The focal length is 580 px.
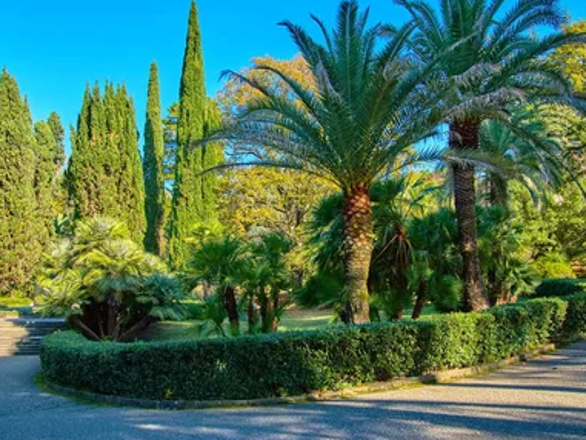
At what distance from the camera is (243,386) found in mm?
8625

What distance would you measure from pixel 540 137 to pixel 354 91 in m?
6.25

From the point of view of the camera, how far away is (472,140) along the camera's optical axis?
45.1 feet

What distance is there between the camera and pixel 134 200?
1427 inches

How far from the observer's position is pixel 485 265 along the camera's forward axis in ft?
55.1

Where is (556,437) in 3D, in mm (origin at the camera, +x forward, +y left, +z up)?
(5706, -2555, -2109)

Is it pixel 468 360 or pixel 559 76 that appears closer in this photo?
pixel 468 360

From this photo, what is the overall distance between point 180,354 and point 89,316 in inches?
534

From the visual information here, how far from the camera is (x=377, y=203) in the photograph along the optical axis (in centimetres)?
1474

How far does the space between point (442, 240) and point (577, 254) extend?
19.8 m

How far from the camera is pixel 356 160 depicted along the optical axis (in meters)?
11.3

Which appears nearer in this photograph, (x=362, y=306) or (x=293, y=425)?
(x=293, y=425)

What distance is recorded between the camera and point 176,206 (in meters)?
32.6

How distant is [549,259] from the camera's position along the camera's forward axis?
98.7 ft

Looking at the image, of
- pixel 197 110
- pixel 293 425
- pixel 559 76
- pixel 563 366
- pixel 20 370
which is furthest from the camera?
pixel 197 110

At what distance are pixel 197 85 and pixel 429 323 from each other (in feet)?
90.0

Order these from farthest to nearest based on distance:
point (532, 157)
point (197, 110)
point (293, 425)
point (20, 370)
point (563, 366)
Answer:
point (197, 110), point (532, 157), point (20, 370), point (563, 366), point (293, 425)

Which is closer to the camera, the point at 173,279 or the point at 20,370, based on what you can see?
the point at 20,370

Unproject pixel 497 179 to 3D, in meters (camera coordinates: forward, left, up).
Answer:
(17.92, -6.35, 1.27)

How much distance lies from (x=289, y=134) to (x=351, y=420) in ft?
21.1

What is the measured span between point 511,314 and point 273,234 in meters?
5.80

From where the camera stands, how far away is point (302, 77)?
31538 millimetres

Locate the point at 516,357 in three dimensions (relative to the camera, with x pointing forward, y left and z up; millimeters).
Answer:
(11097, -4234, -2605)
